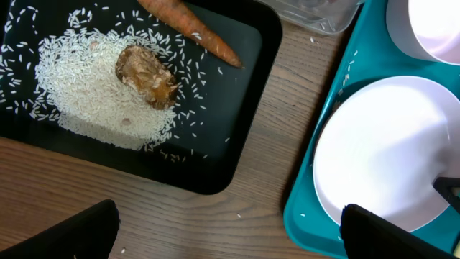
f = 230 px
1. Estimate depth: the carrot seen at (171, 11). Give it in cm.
The camera sees the carrot seen at (171, 11) at a depth of 21.6 cm.
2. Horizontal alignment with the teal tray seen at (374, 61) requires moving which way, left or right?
With the gripper as reference, the teal tray seen at (374, 61) sits to the right.
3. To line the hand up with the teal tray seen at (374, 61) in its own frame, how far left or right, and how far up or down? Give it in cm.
The sideways and vertical offset from the gripper's axis to the teal tray seen at (374, 61) is 16.2 cm right and 2.7 cm up.
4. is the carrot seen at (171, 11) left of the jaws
Yep.
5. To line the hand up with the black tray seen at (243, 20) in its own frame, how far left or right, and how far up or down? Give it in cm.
The alignment correction needed for the black tray seen at (243, 20) in the end effector's frame is 1.3 cm right and 6.8 cm up.
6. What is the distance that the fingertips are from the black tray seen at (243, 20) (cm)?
Measured from the fingertips, the black tray seen at (243, 20) is 20.5 cm away.
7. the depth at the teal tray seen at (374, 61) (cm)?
The teal tray seen at (374, 61) lies at roughly 25.9 cm from the camera.
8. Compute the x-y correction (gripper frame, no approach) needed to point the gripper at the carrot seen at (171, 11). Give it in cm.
To center the carrot seen at (171, 11) on the tool axis, the gripper moves 5.5 cm left and 7.7 cm up.
